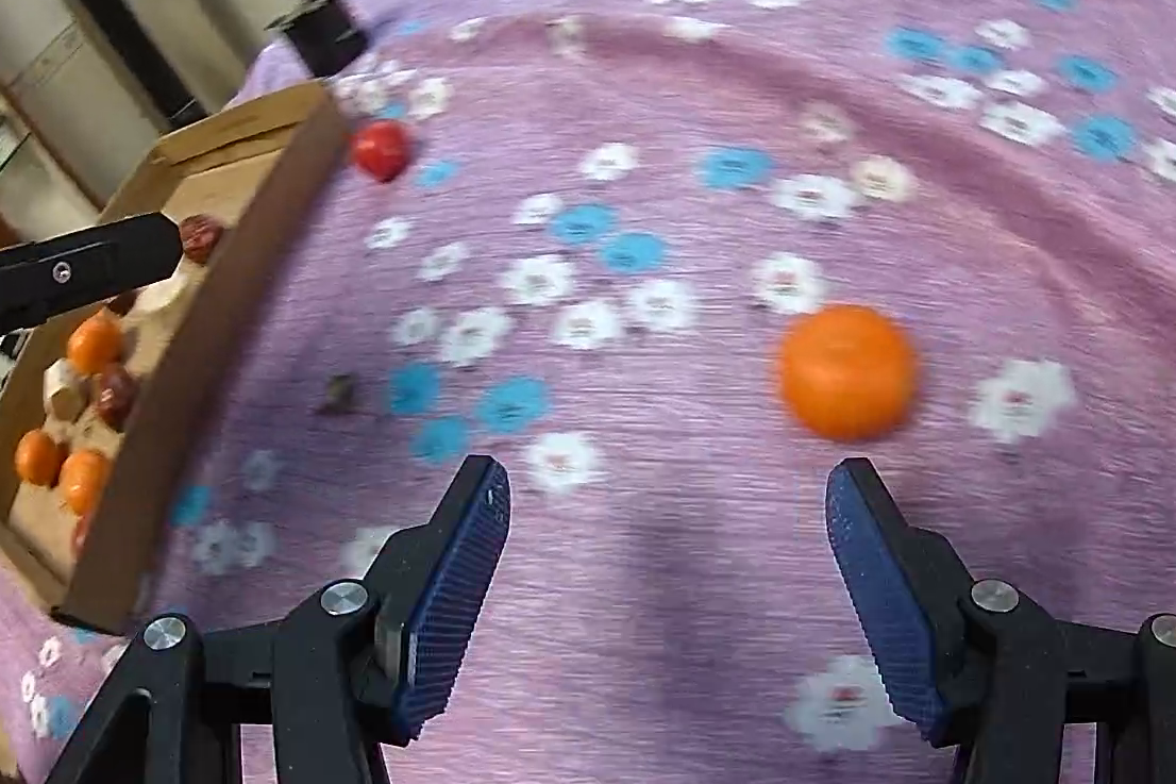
Query: Does the orange fruit at (844, 362) measure less than 2 centimeters from side to side?
Result: No.
Query: What's the camera depth reading for the orange fruit at (844, 362)?
Result: Around 14.4 centimeters.
